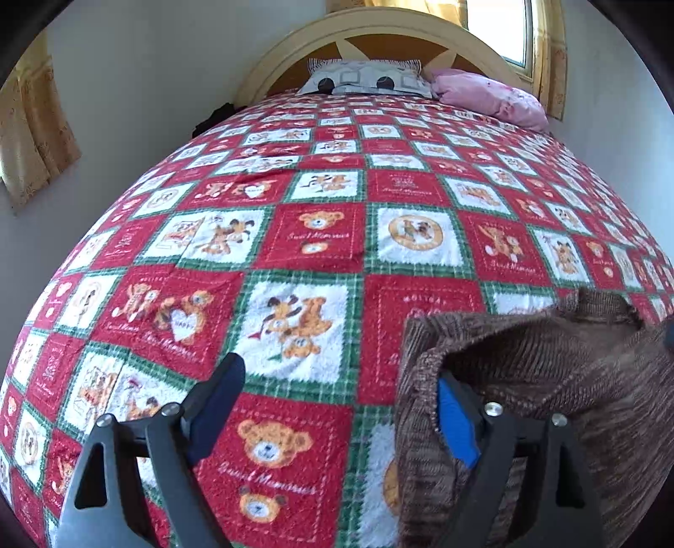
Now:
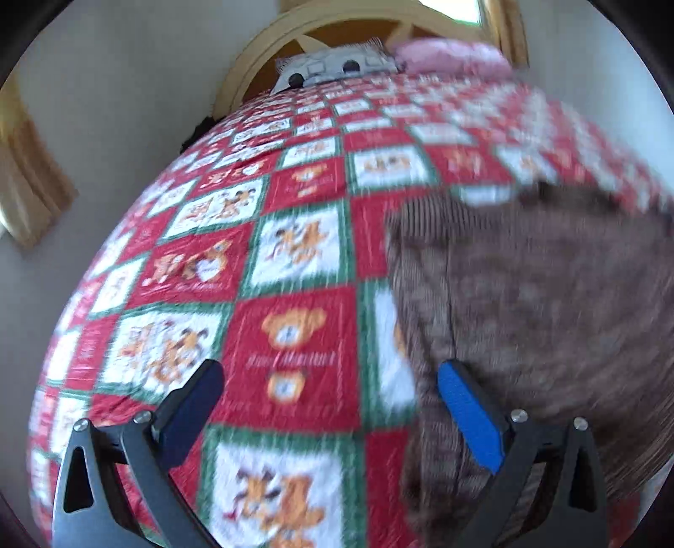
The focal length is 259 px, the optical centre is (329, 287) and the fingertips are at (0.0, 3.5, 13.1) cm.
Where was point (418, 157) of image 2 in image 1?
[452, 228]
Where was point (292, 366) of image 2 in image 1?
[268, 488]
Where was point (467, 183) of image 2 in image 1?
[503, 280]
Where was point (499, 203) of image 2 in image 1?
[532, 316]
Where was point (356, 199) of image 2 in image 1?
[373, 276]
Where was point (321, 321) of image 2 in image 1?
[307, 445]
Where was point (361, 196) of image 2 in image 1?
[379, 272]
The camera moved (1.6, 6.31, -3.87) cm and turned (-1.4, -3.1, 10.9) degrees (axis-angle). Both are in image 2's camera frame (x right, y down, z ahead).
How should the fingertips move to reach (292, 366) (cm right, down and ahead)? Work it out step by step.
Same point in image 1: (268, 488)
Lens distortion: too large to triangulate
Depth ≈ 14.9 cm
Right of the camera ≈ -2.2 cm
Down from the camera ≈ 4.7 cm
Offset = (right, down, depth) − fingertips = (-2.2, 4.7, 14.9) − (0.0, 3.5, 13.1) = (-2.2, 1.2, 1.8) cm
Between the fingers? maybe
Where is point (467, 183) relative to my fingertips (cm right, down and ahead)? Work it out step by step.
Same point in image 1: (503, 280)
Lens distortion: too large to triangulate
Depth ≈ 21.4 cm
Right of the camera ≈ 13.6 cm
Down from the camera ≈ -10.3 cm
Offset = (right, down, depth) − fingertips = (13.6, -10.3, 21.4) − (0.0, 3.5, 13.1) = (13.6, -13.8, 8.3) cm
Between the fingers? no
